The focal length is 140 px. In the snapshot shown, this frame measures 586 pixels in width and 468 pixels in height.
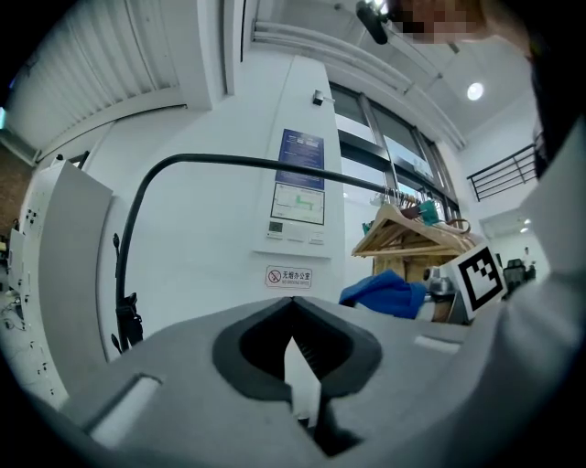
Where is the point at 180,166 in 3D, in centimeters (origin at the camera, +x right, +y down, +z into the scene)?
(-68.6, -40.0, 66.1)

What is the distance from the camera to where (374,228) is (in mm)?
436

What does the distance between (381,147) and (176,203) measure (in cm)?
220.0

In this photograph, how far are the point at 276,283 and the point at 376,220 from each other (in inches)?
21.54

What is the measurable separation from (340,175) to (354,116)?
8.020ft

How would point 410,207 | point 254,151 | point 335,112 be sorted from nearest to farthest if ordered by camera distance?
point 410,207 < point 254,151 < point 335,112

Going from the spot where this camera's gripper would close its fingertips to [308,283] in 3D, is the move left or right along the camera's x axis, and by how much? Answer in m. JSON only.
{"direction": "right", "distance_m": 0.073}

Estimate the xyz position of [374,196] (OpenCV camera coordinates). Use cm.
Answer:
(92.6, -40.9, 140.8)

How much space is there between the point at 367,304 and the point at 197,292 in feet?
2.481

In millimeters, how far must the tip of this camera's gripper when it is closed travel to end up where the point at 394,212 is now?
391

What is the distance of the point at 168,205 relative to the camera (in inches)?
24.10

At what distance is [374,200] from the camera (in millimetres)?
1386

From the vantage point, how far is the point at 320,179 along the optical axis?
0.819 metres

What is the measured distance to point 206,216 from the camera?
2.149 feet

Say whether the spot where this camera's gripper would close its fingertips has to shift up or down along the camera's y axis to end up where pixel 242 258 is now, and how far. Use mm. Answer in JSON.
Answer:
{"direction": "down", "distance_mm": 79}

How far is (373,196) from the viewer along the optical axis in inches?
55.04

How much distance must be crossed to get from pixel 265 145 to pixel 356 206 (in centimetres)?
93.4

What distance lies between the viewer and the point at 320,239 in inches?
29.23

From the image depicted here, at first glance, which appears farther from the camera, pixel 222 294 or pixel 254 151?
pixel 254 151

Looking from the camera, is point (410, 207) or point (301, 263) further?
point (301, 263)

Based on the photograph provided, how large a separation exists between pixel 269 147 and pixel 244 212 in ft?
1.506

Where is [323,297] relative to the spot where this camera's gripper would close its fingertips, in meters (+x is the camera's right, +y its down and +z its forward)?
(0.163, 0.316, 0.615)

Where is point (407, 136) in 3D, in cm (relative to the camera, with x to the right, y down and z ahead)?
(253.7, -211.8, 216.1)

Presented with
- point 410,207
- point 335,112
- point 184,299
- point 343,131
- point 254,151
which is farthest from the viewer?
point 335,112

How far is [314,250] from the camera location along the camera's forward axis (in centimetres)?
72.1

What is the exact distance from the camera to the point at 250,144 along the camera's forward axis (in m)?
0.782

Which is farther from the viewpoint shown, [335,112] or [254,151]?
[335,112]
